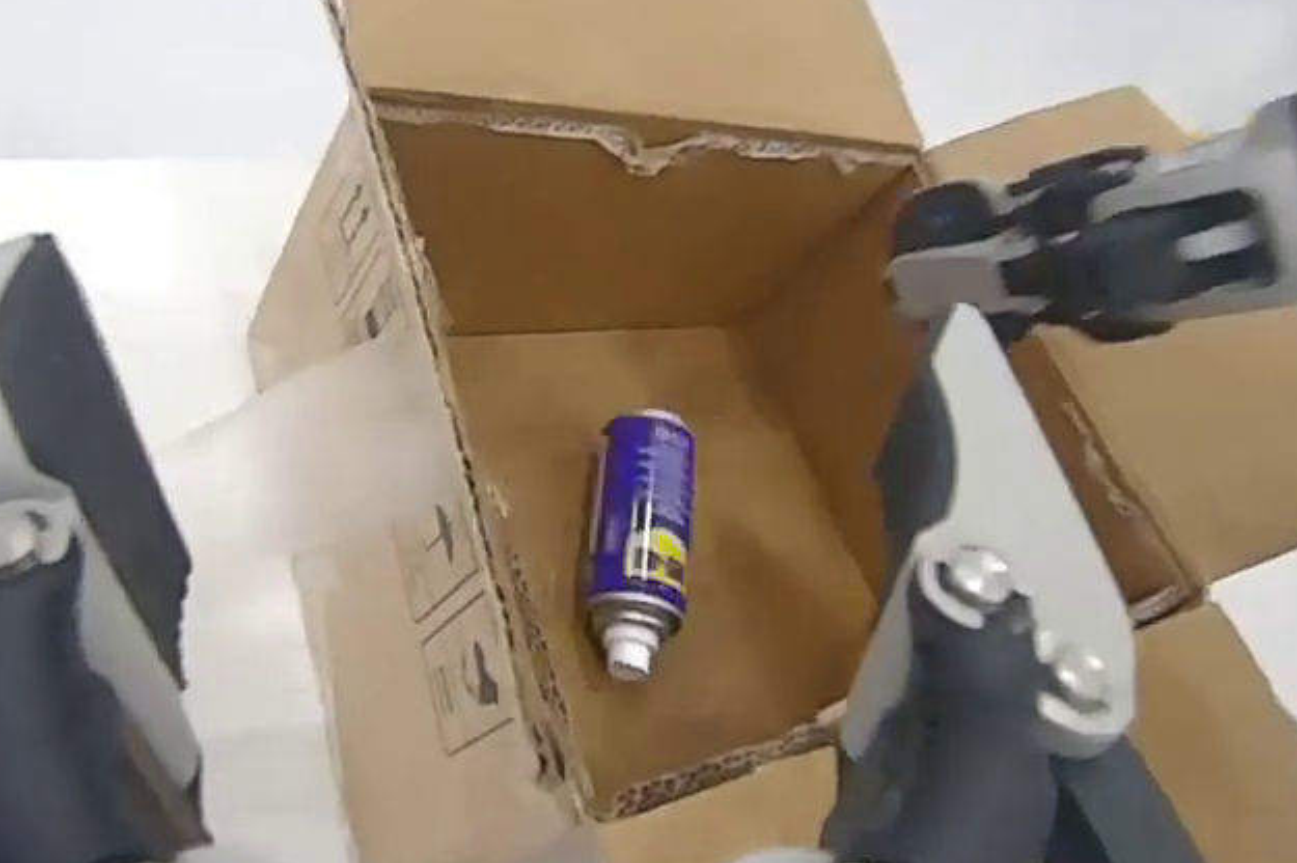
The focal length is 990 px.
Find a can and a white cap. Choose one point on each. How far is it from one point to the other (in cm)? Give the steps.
Can: pixel (642, 471), depth ≈ 44.3 cm
White cap: pixel (633, 639), depth ≈ 41.4 cm
Gap in the image plane ≈ 6.6 cm
Depth gap = 44.3 - 41.4 = 2.9 cm
Total distance = √(gap in the image plane² + depth gap²) = √(6.6² + 2.9²) = 7.2 cm
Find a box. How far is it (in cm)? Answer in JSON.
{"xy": [623, 160], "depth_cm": 40.8}
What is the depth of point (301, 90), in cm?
146.5
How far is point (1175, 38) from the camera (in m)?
3.61
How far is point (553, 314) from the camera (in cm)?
51.6
